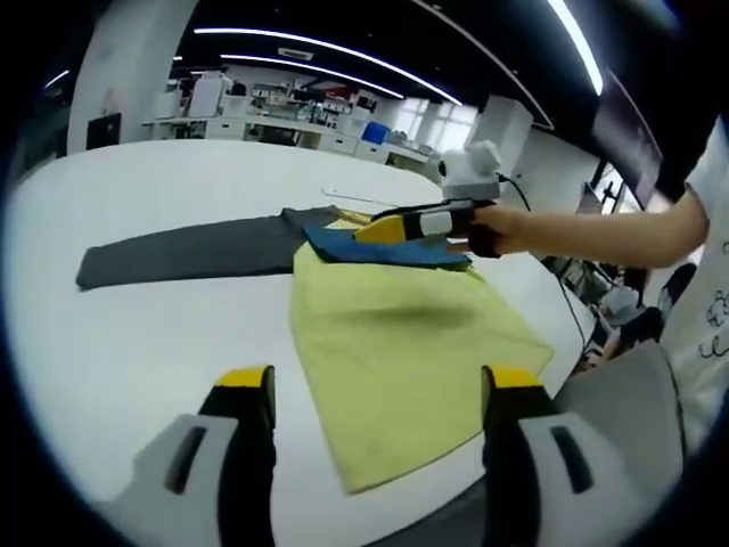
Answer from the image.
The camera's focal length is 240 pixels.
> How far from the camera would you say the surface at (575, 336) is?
38.8 cm.
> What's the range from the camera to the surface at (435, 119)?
563.0 cm.
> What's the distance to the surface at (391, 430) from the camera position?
16.2 cm.
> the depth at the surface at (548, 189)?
380.1 cm.
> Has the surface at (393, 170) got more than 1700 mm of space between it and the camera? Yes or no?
No.
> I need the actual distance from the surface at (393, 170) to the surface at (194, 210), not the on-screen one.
101.8 cm.
